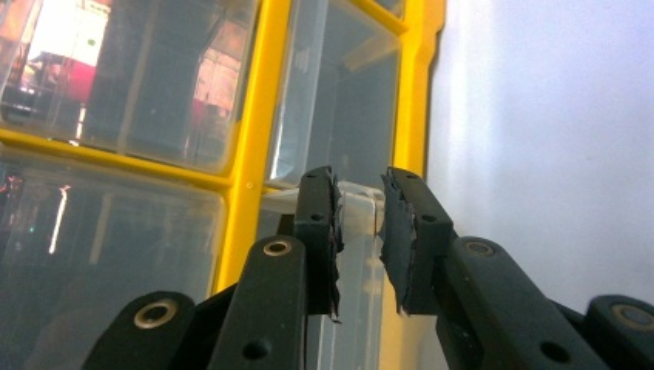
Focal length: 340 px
Give me the depth of the spot at pixel x=264, y=65.
=> 0.148 meters.
what depth is the spot at pixel x=569, y=121 at
=> 0.149 meters.
What is the distance between the spot at pixel x=424, y=321 and the spot at pixel x=138, y=195, measured point to point?
=> 0.153 meters.
Is the spot at pixel x=242, y=188 nearer the camera than the spot at pixel x=424, y=321 is? Reply YES or NO.
=> YES.
Let me know whether the spot at pixel x=138, y=195 is farther from the camera than 0.2 meters. Reply YES or NO.
=> NO.
How far does the camera sit from the spot at pixel x=175, y=256?
=> 0.126 meters.
What's the camera depth reading for the spot at pixel x=93, y=25?
=> 0.117 meters.
